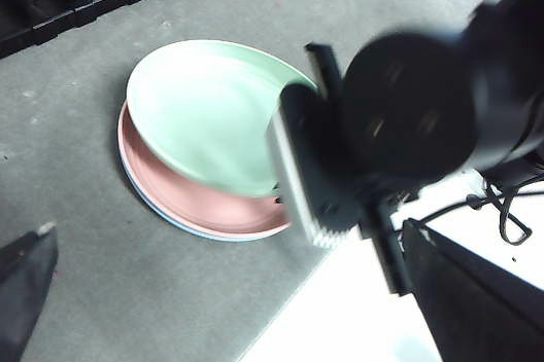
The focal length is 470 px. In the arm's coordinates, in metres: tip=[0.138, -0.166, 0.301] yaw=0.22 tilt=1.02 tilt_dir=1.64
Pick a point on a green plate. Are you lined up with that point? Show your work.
Green plate: pixel (201, 113)
Going straight down, the gripper lands: below the picture
Offset right in the picture ≈ 0.029 m
Offset up in the picture ≈ 0.229 m
Picture right, in the arm's axes = (cos(yaw), sin(yaw)) = (cos(0.22), sin(0.22)) = (0.976, 0.218)
Picture up, in the arm's axes = (-sin(yaw), cos(yaw)) = (-0.218, 0.976)
Move = offset right * picture right + offset up * picture up = 0.029 * (0.976, 0.218) + 0.229 * (-0.218, 0.976) = (-0.022, 0.230) m
Target = tip + move = (0.138, -0.166) + (-0.022, 0.230) = (0.116, 0.064) m
Distance to move = sqrt((-0.022)^2 + 0.230^2) = 0.231 m
Lined up (within 0.02 m)? 0.231 >= 0.02, so no
